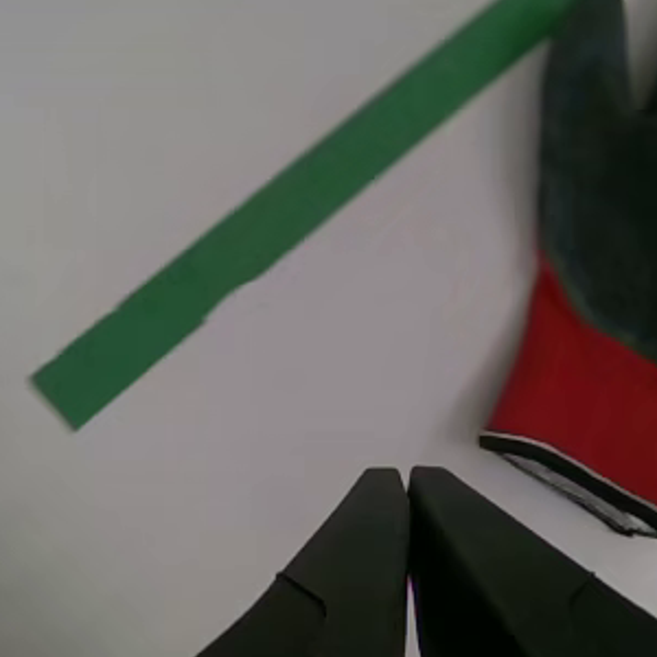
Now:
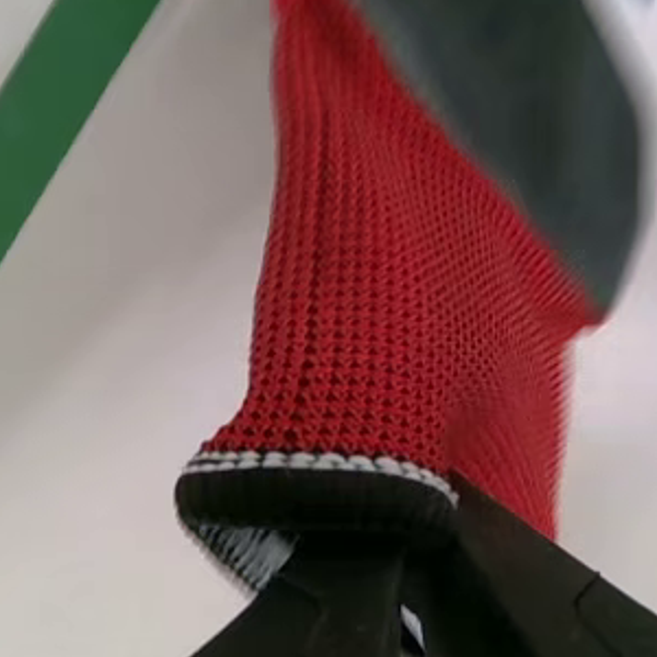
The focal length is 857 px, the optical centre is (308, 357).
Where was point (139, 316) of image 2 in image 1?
[475, 216]
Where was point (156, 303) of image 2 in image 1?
[489, 212]
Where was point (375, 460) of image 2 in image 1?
moved
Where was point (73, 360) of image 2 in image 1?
[423, 230]
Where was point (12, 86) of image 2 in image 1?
[445, 42]
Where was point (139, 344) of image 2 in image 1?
[470, 236]
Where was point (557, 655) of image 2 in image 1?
on the gripper
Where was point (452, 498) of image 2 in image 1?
on the gripper
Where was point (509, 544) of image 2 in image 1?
on the gripper
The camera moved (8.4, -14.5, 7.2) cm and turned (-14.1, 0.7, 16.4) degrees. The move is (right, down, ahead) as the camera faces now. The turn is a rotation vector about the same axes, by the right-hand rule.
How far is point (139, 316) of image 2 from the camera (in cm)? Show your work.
Match in image 1: (475, 216)
Lens distortion: small
Corrected for the turn = (475, 216) rotated by (14.1, -0.7, -16.4) degrees = (395, -56)
Disparity in y = -56 - 316 = -372 px
Pixels from centre = -56 - 357 = -413 px
Depth = (focal length × move down - pixels from centre × move ahead) / disparity = (857 × (-14.5) - (-413) × 7.2) / (-372) = (-12426.5 - (-2973.6)) / (-372) = -9452.9 / (-372) = 25.4 cm
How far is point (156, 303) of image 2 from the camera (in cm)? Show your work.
Match in image 1: (489, 212)
Lens distortion: small
Corrected for the turn = (489, 212) rotated by (14.1, -0.7, -16.4) degrees = (409, -65)
Disparity in y = -65 - 303 = -368 px
Pixels from centre = -65 - 357 = -422 px
Depth = (focal length × move down - pixels from centre × move ahead) / disparity = (857 × (-14.5) - (-422) × 7.2) / (-368) = (-12426.5 - (-3038.4)) / (-368) = -9388.1 / (-368) = 25.5 cm
